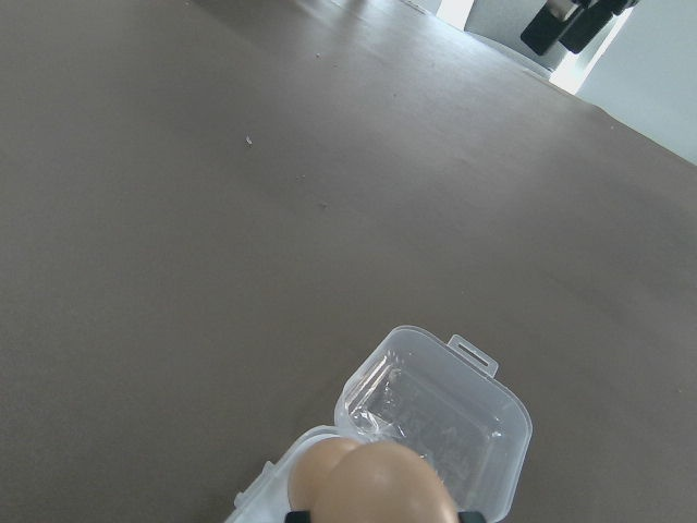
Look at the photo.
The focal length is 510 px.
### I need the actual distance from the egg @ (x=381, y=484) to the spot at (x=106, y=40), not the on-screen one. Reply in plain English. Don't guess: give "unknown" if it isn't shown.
The Euclidean distance from the egg @ (x=381, y=484) to the spot at (x=106, y=40) measures 53.7 cm.

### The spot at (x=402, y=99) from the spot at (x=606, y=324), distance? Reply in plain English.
The distance separating the spot at (x=402, y=99) and the spot at (x=606, y=324) is roughly 38.6 cm.

